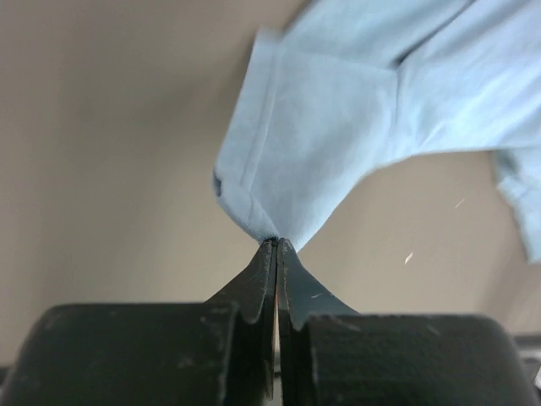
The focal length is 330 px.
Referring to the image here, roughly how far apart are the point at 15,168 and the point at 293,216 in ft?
0.635

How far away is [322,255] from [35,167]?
25.6cm

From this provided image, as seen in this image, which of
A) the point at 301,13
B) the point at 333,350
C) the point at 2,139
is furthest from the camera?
the point at 301,13

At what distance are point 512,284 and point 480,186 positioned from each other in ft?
0.670

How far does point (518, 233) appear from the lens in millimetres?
458

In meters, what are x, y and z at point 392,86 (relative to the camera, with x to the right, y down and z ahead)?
(0.095, -0.094, 0.265)

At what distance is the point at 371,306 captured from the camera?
15.53 inches

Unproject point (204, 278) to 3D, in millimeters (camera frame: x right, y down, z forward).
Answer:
(-64, 68, 301)

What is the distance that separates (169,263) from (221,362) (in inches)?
10.52

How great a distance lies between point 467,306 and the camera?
0.469 metres

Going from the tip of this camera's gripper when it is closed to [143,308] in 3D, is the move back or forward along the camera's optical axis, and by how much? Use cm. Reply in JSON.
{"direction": "back", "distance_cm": 11.5}

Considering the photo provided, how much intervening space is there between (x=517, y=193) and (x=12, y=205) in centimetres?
53.4

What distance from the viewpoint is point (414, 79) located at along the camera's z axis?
26.5 centimetres

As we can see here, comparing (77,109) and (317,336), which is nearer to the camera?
(317,336)

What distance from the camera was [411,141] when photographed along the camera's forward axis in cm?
28.6

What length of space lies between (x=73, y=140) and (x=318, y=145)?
17.5 cm

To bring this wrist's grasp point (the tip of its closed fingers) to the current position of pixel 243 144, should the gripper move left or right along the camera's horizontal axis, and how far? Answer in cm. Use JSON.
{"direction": "left", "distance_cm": 2.3}

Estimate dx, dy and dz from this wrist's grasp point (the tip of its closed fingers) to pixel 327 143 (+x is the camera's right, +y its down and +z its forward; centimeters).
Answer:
(3.9, -6.5, 10.0)

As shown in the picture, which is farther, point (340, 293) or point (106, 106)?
point (340, 293)

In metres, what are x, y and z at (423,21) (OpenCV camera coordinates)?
(0.115, -0.140, 0.251)

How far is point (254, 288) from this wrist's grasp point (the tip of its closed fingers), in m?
0.060

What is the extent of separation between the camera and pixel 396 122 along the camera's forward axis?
27.3 cm

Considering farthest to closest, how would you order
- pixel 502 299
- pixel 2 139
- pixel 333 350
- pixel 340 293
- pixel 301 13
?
1. pixel 502 299
2. pixel 340 293
3. pixel 301 13
4. pixel 2 139
5. pixel 333 350

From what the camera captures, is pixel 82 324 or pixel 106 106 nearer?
pixel 82 324

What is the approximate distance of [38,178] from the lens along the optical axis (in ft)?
0.750

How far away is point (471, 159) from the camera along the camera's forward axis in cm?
37.8

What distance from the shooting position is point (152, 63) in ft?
0.762
